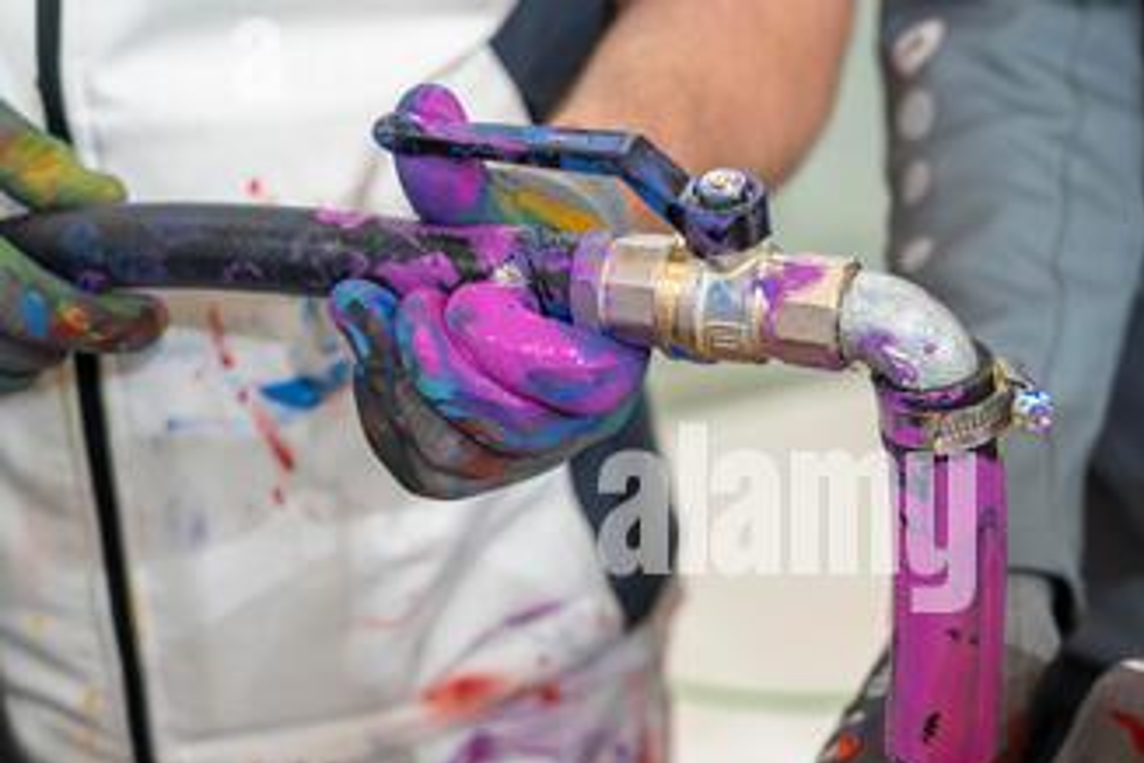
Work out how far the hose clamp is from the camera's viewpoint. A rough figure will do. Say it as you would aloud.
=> one hundred nine centimetres
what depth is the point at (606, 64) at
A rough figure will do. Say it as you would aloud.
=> one hundred forty-one centimetres
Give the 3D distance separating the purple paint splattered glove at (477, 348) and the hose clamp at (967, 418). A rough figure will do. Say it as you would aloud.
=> eighteen centimetres
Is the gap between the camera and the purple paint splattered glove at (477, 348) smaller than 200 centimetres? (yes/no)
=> yes
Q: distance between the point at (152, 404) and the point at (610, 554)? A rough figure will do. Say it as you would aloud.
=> twenty-three centimetres
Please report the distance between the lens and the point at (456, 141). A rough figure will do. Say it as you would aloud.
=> one hundred fourteen centimetres
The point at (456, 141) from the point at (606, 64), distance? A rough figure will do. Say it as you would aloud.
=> twenty-nine centimetres
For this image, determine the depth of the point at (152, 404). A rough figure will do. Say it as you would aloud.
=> one hundred forty-three centimetres
